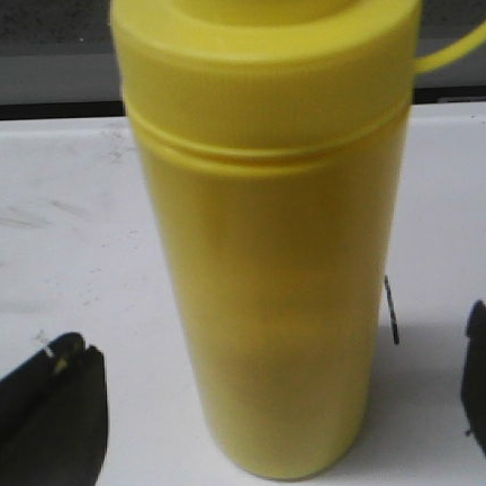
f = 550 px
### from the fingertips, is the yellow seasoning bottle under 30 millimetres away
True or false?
False

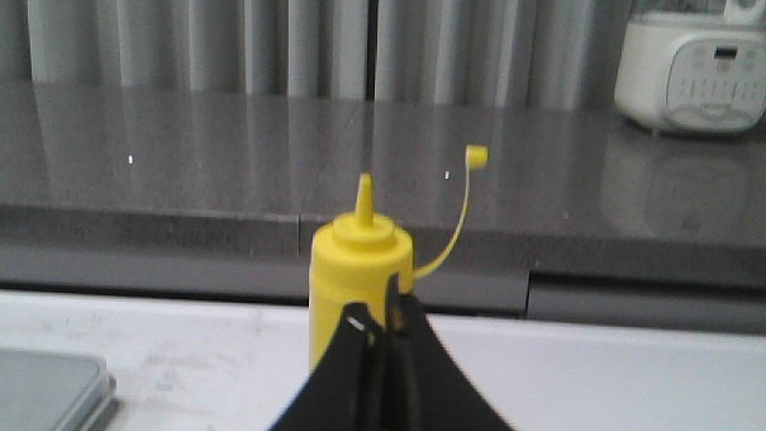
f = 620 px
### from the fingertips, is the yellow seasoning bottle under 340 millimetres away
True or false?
True

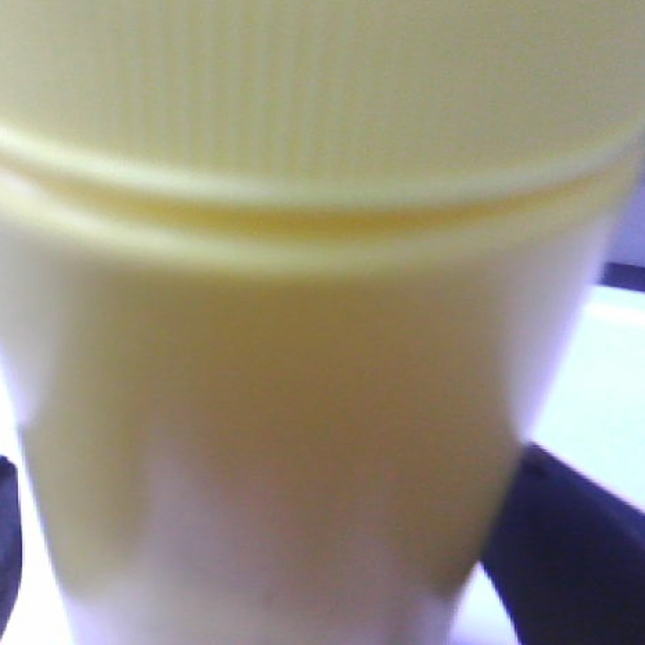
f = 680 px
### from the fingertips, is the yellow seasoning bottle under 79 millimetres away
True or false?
True

